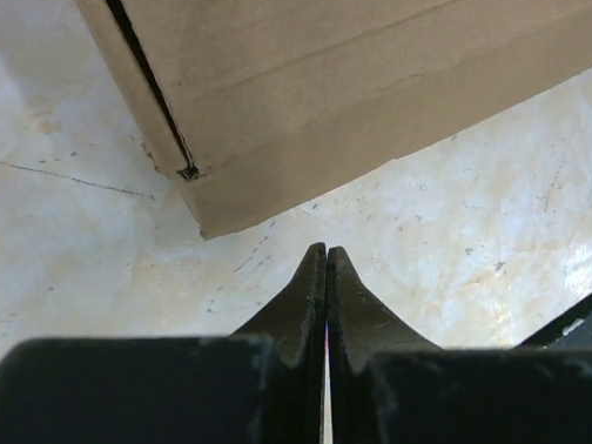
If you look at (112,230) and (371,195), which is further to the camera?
(371,195)

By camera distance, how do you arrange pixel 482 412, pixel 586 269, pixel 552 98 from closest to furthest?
1. pixel 482 412
2. pixel 552 98
3. pixel 586 269

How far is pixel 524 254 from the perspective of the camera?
26.2 cm

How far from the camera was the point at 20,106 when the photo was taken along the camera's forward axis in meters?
0.146

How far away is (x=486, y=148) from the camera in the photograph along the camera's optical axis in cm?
22.7

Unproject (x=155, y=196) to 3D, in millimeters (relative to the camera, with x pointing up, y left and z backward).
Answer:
(9, 51, -171)

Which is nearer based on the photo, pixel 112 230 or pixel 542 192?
pixel 112 230

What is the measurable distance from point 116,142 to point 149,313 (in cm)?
6.6

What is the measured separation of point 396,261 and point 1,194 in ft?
0.535

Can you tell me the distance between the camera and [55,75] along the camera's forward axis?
5.80 inches

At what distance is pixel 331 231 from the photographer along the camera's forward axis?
8.07 inches

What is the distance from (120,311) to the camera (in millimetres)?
178

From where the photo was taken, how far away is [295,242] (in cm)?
19.9

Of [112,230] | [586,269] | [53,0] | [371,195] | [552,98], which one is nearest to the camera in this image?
[53,0]

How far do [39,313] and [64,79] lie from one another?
3.18 inches

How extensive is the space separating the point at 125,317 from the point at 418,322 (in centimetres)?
14.5

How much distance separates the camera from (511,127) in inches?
9.02

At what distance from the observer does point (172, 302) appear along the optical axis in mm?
185

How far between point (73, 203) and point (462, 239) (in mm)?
181

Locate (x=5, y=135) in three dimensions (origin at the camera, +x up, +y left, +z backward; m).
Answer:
(0.027, 0.090, -0.147)

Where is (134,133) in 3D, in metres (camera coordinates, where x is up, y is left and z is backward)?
(0.031, 0.056, -0.162)

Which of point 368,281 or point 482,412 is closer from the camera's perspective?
point 482,412

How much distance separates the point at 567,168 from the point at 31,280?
271 millimetres
